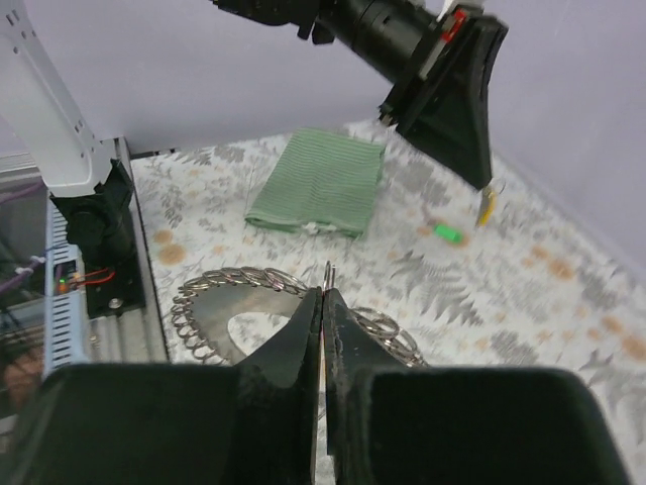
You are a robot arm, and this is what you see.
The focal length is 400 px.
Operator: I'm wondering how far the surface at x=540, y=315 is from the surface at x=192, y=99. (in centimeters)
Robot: 71.2 centimeters.
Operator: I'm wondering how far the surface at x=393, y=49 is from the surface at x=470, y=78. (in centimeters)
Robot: 6.4 centimeters.
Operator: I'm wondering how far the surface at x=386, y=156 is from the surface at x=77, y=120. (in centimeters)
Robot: 54.7 centimeters.
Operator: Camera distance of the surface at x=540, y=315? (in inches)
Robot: 22.4 inches.
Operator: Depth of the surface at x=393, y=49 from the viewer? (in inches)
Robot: 11.9 inches.
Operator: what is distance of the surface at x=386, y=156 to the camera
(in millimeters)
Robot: 797 millimeters.
